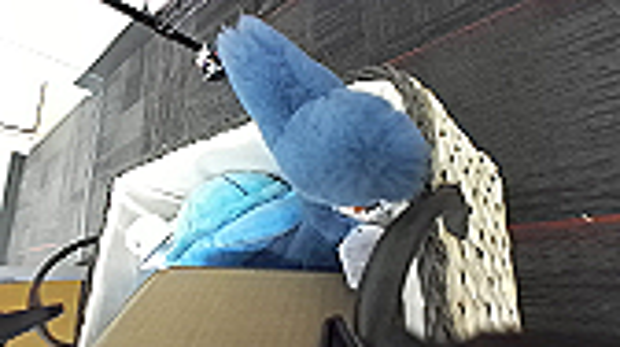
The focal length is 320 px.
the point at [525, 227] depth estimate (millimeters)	426
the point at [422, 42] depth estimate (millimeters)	568
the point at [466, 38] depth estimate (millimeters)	518
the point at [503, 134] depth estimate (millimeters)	462
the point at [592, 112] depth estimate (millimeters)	401
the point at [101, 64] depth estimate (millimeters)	1591
